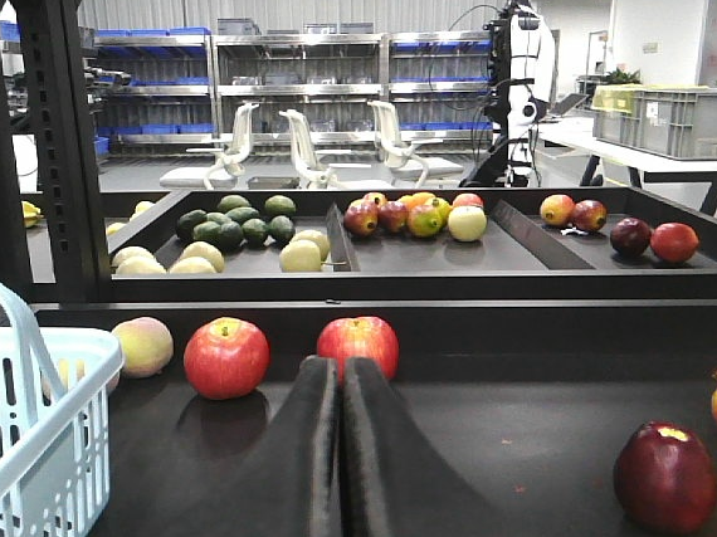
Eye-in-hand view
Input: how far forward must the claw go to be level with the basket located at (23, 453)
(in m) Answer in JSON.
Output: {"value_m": 0.214}
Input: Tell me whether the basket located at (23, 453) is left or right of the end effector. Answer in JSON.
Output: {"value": "left"}
